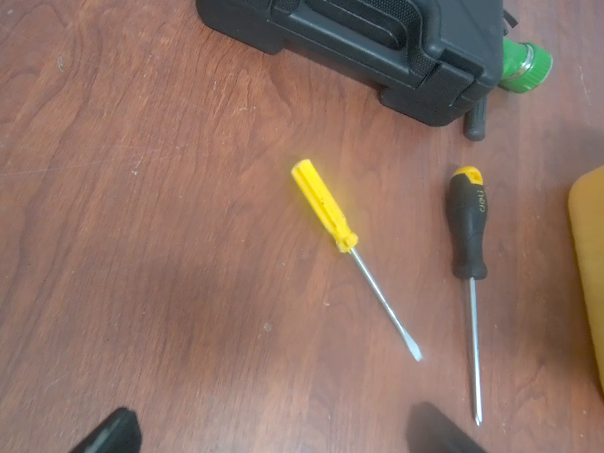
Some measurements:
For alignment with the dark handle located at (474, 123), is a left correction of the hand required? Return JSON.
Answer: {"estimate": false}
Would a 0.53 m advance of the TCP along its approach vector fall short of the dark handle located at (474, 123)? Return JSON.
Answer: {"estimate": false}
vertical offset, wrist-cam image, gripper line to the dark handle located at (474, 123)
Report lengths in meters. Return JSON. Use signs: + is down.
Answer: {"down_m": -0.048}
